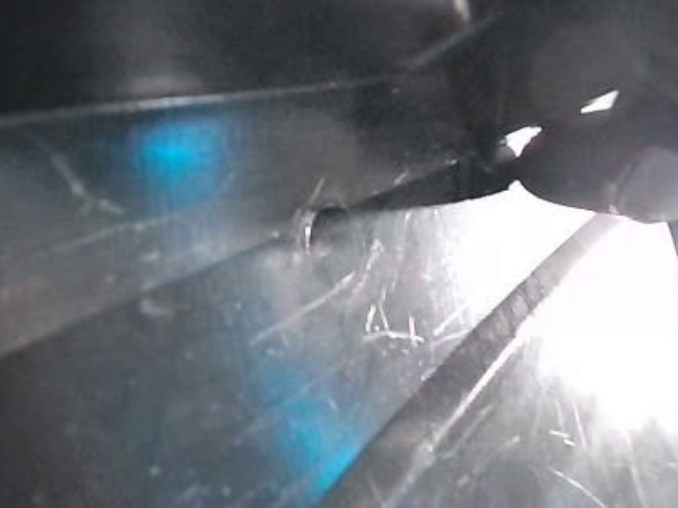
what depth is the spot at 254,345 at That's 9 cm.
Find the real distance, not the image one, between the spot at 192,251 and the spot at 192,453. Close to 3 cm.
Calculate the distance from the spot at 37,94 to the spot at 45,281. Best guess: 3 cm.
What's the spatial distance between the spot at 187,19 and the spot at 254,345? roughly 5 cm
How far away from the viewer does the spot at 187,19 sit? Roughly 8 cm from the viewpoint.
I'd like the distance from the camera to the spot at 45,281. About 8 cm.
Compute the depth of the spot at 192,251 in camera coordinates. Looks like 9 cm.
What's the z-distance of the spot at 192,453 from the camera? It's about 8 cm away.
